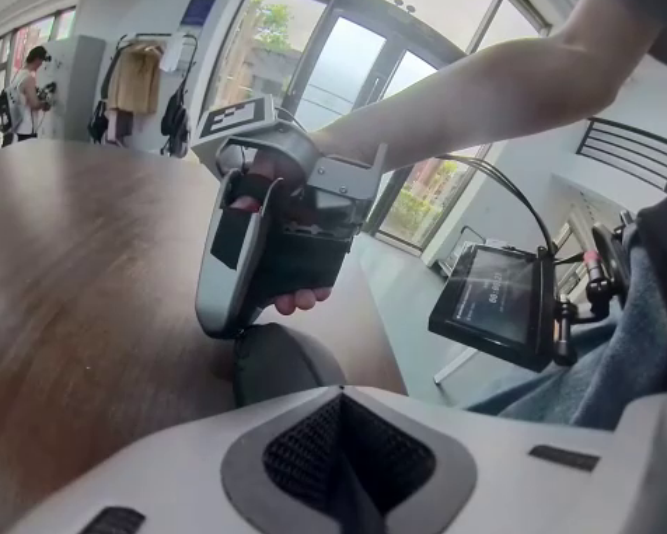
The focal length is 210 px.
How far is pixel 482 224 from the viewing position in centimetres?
282.9

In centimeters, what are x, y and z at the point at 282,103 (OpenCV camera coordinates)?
(-61.6, -198.0, 219.4)

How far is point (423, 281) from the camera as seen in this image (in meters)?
2.611

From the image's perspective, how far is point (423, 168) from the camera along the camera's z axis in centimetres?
272.5

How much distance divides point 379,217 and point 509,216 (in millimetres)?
2163

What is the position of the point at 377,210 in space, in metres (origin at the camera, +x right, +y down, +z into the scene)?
(0.627, -0.806, 2.956)

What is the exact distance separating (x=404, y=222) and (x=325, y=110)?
6.158ft

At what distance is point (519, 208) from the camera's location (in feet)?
8.948

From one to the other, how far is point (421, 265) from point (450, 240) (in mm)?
580

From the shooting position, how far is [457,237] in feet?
9.435

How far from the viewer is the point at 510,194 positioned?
262.0 cm

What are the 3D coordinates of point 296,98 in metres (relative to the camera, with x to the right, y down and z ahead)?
(-0.448, -2.022, 2.182)

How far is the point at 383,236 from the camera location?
3160 mm

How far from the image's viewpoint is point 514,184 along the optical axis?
2.550 meters

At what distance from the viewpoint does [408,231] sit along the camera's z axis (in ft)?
10.427

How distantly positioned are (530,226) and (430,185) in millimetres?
2070
